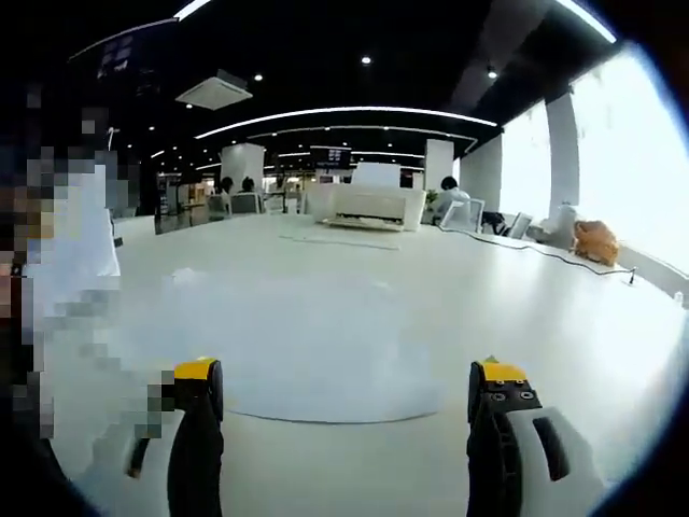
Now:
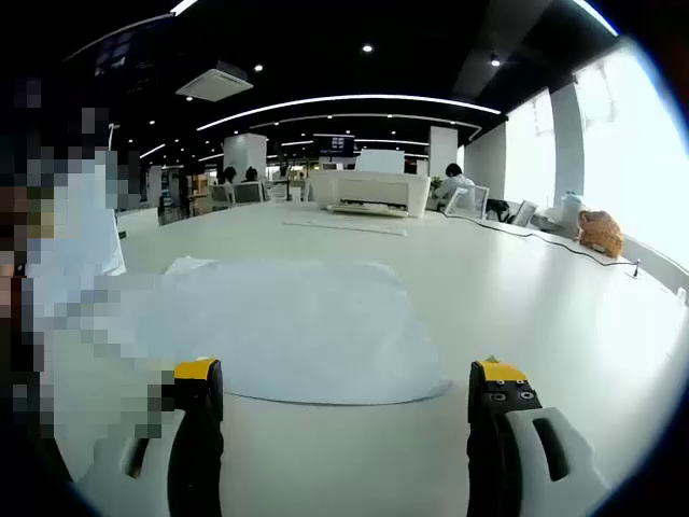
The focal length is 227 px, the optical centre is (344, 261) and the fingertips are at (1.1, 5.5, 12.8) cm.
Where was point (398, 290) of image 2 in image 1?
[393, 304]
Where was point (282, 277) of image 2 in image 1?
[277, 290]
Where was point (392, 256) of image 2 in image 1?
[387, 271]
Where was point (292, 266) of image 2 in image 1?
[287, 280]
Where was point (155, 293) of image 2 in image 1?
[150, 301]
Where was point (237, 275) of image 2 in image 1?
[232, 286]
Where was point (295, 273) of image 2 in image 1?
[290, 286]
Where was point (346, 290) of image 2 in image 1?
[340, 305]
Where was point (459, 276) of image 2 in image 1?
[453, 290]
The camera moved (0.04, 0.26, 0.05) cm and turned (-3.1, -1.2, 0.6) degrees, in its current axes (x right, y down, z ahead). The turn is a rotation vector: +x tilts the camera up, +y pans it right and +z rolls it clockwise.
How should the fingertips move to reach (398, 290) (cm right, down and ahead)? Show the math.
Match in image 1: (393, 304)
Lens distortion: small
Corrected for the turn = (393, 304) rotated by (3.1, 1.2, -0.6) degrees = (398, 291)
Parallax in y = 291 − 290 = 1 px, too small to triangulate
Depth by eye ≈ 22.3 cm
Right of the camera = (x − centre x) × depth / focal length = (398 − 344) × 22.3 / 227 = 5.3 cm
Down from the camera = (y − centre y) × depth / focal length = (290 − 261) × 22.3 / 227 = 2.8 cm
Offset = (right, down, depth) − fingertips = (5.3, 2.8, 22.3) − (1.1, 5.5, 12.8) = (4.2, -2.7, 9.5) cm
Would the fingertips close on that exact spot? no
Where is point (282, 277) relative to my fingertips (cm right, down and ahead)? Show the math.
Match in image 1: (277, 290)
Lens distortion: small
Corrected for the turn = (277, 290) rotated by (3.1, 1.2, -0.6) degrees = (283, 278)
Parallax in x = 283 − 282 = 1 px, too small to triangulate
Depth by eye ≈ 24.2 cm
Right of the camera ≈ -6.8 cm
Down from the camera ≈ 1.7 cm
Offset = (right, down, depth) − fingertips = (-6.8, 1.7, 24.2) − (1.1, 5.5, 12.8) = (-7.9, -3.8, 11.4) cm
Would the fingertips close on that exact spot? no
